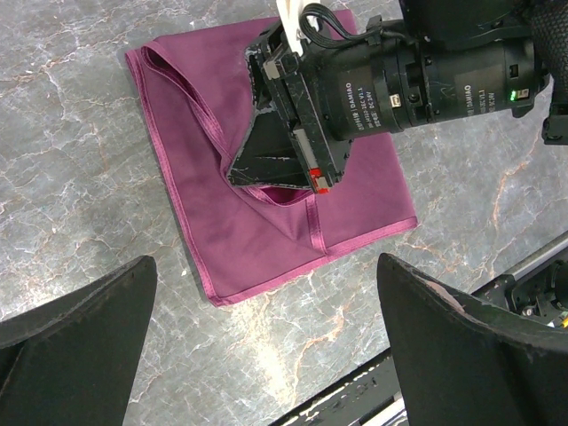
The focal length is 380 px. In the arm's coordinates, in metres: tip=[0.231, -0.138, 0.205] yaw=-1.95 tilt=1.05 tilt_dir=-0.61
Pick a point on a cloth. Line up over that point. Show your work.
Cloth: pixel (264, 234)
Going straight down, the gripper lands at: (180, 262)
Gap right in the picture ≈ 0.077 m
Gap up in the picture ≈ 0.025 m
Picture right, in the arm's axes = (cos(yaw), sin(yaw)) = (cos(-1.95), sin(-1.95)) = (-0.370, -0.929)
Picture up, in the arm's axes = (-sin(yaw), cos(yaw)) = (0.929, -0.370)
Move = gap right * picture right + gap up * picture up = 0.077 * (-0.370, -0.929) + 0.025 * (0.929, -0.370) = (-0.005, -0.081) m
New position = tip + move = (0.231, -0.138) + (-0.005, -0.081) = (0.226, -0.219) m
Length of the move = sqrt((-0.005)^2 + (-0.081)^2) = 0.081 m
Lined up before the move (within 0.02 m)? 0.081 >= 0.02, so no
